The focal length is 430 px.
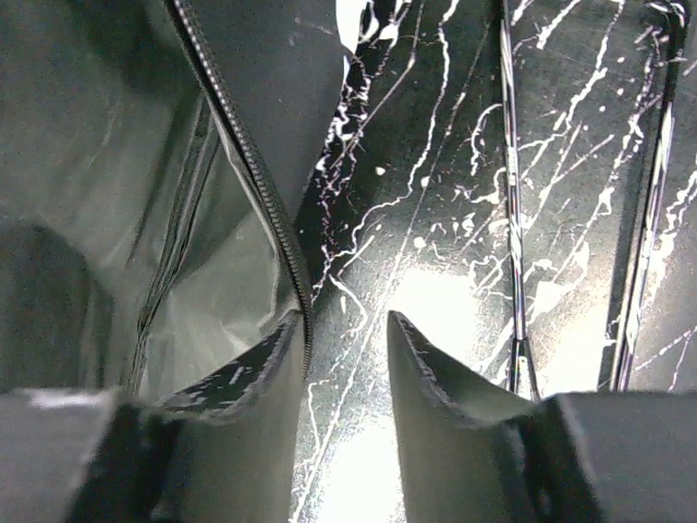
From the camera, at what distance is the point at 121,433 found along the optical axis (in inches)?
1.48

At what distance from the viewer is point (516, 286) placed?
250 millimetres

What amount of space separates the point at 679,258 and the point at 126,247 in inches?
13.54

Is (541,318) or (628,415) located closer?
(628,415)

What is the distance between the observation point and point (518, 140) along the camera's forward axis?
0.23 meters

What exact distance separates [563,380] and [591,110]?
0.16 meters

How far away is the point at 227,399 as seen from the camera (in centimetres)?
7.6

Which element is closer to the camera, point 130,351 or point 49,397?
point 49,397

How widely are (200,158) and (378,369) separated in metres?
0.18

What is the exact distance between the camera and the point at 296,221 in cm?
27.3

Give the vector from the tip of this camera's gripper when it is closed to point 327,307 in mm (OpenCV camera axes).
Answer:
(-15, 8, 136)

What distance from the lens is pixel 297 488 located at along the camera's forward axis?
1.101 feet

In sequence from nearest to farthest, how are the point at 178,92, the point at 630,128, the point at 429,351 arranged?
the point at 429,351
the point at 630,128
the point at 178,92

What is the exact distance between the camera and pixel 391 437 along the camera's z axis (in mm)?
301

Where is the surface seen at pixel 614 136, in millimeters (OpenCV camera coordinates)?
(135, -67, 218)

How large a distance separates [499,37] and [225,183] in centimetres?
17.9

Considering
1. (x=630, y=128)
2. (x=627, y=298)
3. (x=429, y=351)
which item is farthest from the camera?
(x=627, y=298)

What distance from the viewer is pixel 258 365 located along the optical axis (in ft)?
0.31

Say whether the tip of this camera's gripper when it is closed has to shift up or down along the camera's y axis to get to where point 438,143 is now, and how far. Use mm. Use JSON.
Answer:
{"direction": "up", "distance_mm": 88}

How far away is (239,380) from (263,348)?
0.02m

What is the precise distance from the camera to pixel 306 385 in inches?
12.05

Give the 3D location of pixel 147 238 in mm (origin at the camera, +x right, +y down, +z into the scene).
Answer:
(-144, -20, 298)

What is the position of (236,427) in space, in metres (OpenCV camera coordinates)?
(-0.017, 0.023, 0.062)

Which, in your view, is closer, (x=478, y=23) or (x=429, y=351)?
(x=429, y=351)

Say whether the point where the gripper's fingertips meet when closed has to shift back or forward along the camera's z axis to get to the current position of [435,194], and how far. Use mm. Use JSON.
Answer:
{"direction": "forward", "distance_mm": 99}

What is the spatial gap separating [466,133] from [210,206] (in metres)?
0.17

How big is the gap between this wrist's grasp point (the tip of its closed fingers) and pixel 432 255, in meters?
0.12
